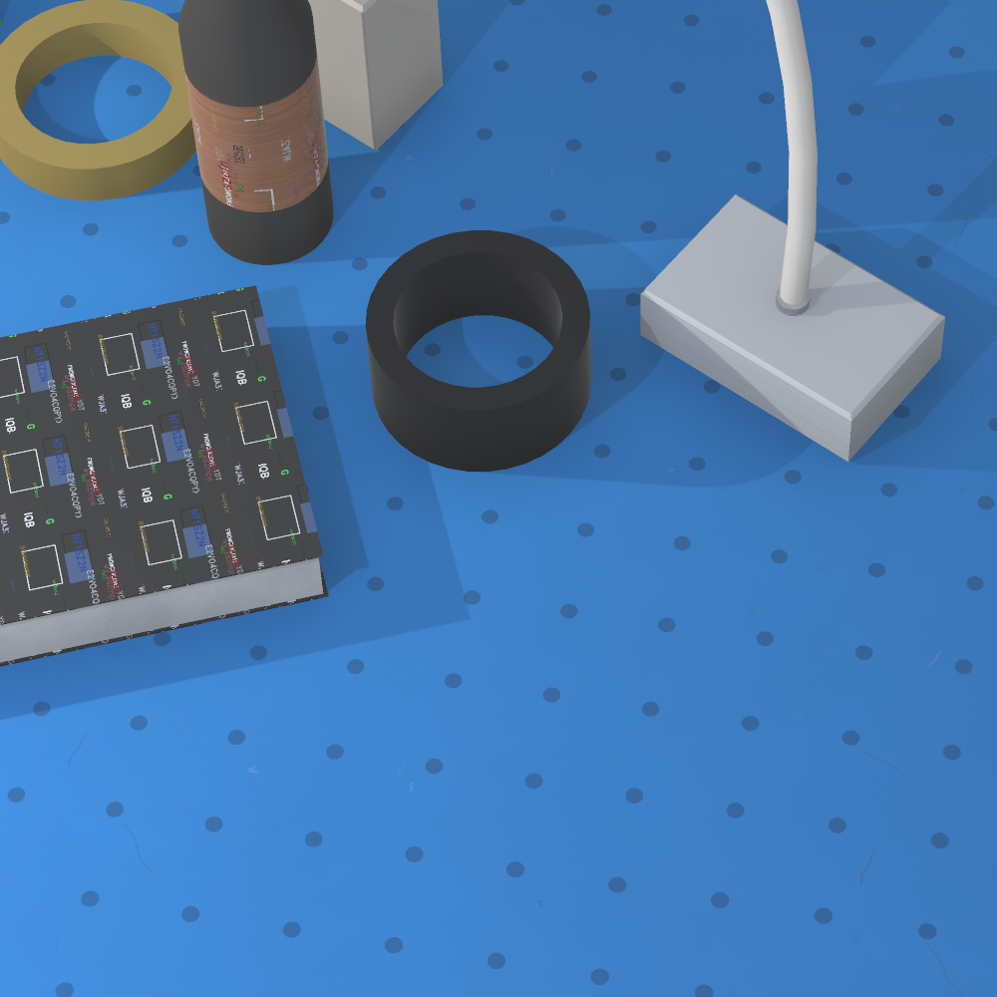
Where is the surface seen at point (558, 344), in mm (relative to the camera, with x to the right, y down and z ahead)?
(27, -69, 1667)

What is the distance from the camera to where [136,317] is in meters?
1.701

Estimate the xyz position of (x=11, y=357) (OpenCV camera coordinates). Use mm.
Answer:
(-220, -64, 1690)

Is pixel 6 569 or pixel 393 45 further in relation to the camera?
pixel 393 45

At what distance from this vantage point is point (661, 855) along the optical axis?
157.5 centimetres

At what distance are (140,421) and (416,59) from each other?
0.238m

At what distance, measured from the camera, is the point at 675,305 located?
1.692 metres

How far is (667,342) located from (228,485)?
0.714 ft

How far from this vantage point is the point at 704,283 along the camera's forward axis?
169.9 centimetres

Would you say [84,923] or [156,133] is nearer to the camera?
[84,923]

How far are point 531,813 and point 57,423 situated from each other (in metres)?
0.282

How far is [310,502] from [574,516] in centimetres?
11.9

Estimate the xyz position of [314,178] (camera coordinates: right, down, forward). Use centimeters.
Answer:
(-8.5, -14.8, 172.5)

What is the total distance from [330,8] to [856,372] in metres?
0.298

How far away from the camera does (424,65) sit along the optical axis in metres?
1.786

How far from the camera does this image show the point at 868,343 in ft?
5.503

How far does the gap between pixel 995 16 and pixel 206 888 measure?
601 millimetres

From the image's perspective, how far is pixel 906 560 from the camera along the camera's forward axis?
1654 millimetres

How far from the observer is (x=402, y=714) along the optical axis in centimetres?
161.7

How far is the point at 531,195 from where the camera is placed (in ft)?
5.827

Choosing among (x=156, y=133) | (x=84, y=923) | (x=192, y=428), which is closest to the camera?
(x=84, y=923)

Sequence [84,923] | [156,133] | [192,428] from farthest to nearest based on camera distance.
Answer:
[156,133] → [192,428] → [84,923]
